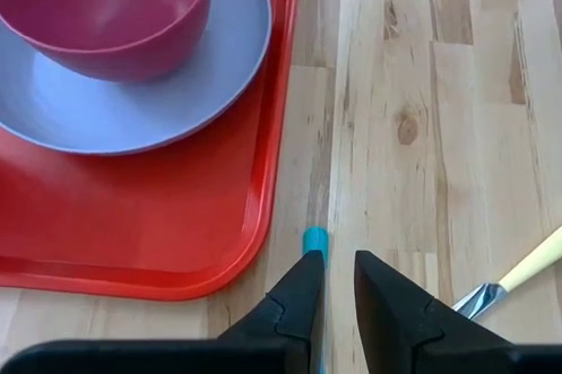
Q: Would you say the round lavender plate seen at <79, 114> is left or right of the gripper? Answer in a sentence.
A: The side of the gripper that the round lavender plate seen at <79, 114> is on is the left.
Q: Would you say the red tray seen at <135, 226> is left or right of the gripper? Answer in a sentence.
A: The side of the gripper that the red tray is on is the left.
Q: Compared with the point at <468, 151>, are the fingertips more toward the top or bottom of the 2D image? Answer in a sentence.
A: The fingertips are closer to the bottom edge than the point at <468, 151>.
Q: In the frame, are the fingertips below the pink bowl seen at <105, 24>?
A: Yes.
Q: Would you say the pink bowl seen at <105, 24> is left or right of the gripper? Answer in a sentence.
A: The side of the gripper that the pink bowl seen at <105, 24> is on is the left.
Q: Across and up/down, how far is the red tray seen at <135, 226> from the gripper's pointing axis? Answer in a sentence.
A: Aligning the claw with the red tray seen at <135, 226> in the gripper frame takes 146 mm to the left and 55 mm down.
